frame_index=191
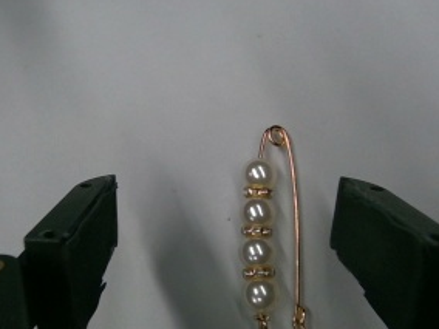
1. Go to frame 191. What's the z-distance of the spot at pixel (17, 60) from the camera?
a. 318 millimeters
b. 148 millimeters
b.
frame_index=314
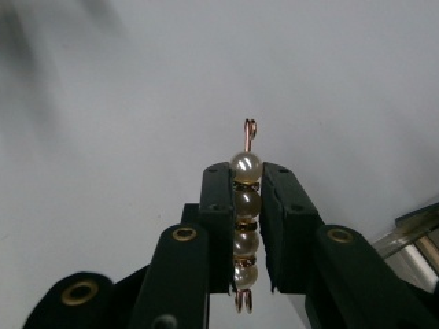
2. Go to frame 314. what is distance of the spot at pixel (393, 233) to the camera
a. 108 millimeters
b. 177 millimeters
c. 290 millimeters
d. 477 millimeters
b.
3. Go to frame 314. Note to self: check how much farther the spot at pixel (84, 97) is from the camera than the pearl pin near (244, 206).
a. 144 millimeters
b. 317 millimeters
a.
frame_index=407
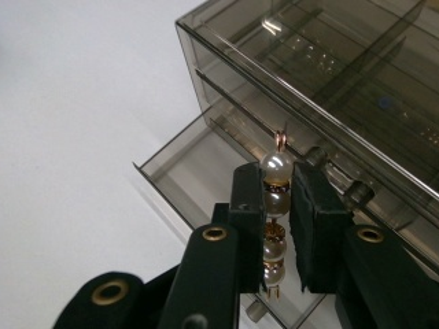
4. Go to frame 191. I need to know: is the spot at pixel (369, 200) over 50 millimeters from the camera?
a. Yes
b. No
a.
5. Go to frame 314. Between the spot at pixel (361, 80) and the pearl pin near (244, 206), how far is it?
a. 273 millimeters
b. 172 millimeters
b.
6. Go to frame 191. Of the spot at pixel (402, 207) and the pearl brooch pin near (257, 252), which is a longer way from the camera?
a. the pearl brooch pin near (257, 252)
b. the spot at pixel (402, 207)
a.
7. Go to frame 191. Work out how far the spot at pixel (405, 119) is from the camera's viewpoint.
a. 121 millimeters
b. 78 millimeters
a.
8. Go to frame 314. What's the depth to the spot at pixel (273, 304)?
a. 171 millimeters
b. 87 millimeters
a.
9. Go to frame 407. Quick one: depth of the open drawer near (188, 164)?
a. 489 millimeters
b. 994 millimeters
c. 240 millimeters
c.
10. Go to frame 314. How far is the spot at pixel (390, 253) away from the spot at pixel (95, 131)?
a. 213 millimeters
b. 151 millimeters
a.
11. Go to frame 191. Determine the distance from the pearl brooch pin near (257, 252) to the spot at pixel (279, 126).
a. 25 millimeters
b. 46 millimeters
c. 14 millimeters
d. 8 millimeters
b.
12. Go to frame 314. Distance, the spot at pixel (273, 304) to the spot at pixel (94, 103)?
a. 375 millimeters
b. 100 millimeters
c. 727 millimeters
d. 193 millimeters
d.
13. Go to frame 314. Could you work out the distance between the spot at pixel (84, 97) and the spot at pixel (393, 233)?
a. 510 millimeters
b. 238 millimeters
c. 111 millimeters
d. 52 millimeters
b.
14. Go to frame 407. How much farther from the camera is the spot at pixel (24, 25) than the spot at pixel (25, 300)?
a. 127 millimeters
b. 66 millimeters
a.
